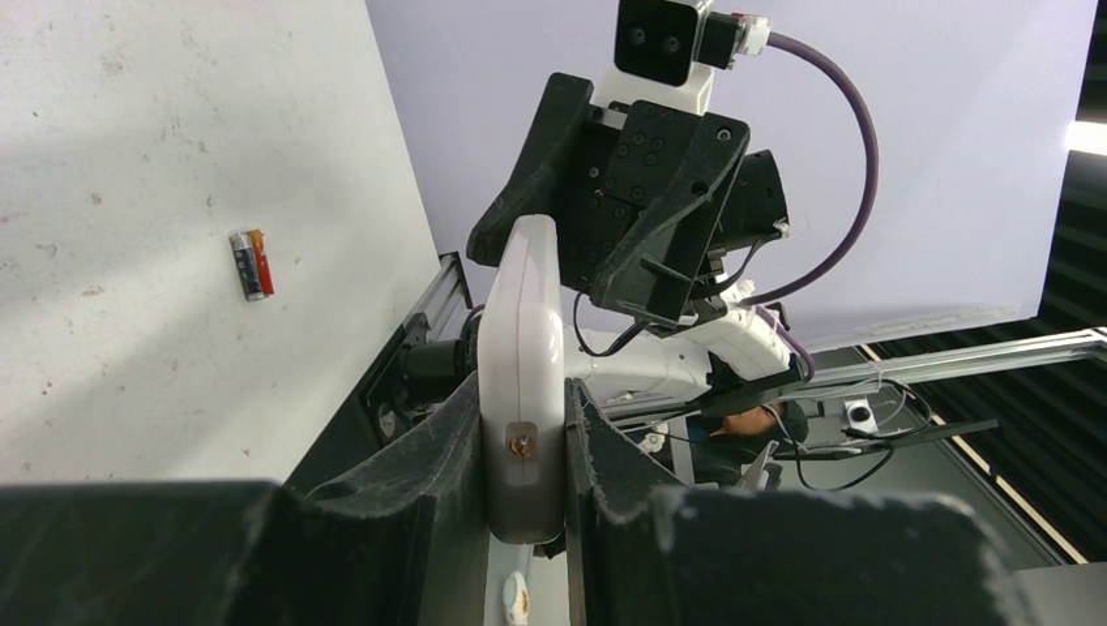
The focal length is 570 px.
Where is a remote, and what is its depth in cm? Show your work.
Pixel: (520, 327)
Edges: (478, 380), (564, 380)
Size in the image = 564 − 478 = 86 px
Physical size ≈ 1.6 cm
Distance = focal length × physical size / size in the image = 570 × 1.6 / 86 = 10.6 cm
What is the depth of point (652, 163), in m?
0.278
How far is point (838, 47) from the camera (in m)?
0.726
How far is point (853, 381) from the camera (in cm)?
88.4
